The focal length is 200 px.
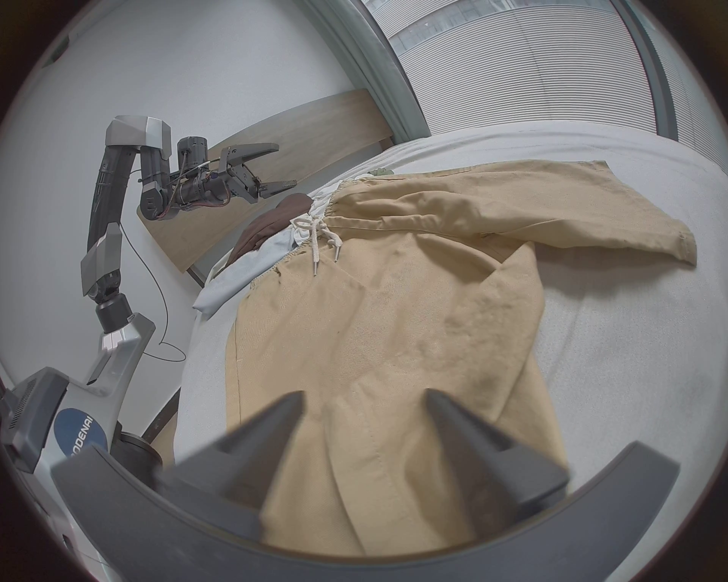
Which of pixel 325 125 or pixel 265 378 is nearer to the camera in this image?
pixel 265 378

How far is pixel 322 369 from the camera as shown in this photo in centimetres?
13.3

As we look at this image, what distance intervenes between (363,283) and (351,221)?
13.0cm

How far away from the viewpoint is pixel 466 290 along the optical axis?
126 mm

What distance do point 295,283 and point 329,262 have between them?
0.06 metres

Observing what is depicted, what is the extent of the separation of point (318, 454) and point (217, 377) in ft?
0.57

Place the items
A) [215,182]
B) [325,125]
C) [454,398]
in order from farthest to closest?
[325,125] > [215,182] > [454,398]

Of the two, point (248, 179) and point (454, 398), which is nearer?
point (454, 398)

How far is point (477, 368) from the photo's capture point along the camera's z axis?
8.4 centimetres

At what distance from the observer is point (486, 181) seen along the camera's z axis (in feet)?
0.64

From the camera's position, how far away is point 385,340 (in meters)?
0.13

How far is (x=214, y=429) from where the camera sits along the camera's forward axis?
131mm

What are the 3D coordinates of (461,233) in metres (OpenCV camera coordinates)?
(0.080, -0.047, 0.148)

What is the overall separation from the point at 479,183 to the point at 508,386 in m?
0.22

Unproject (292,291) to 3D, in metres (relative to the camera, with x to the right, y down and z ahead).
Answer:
(-0.094, 0.001, 0.250)

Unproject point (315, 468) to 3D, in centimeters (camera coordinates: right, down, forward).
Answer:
(-2.6, 9.6, 8.3)

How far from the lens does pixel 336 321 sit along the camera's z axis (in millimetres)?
165

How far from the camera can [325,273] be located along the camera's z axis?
0.24m

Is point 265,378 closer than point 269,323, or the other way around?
point 265,378

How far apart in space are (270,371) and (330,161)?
1.14 m

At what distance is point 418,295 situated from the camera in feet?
0.47

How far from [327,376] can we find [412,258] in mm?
122

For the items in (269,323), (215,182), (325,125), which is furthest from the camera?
(325,125)
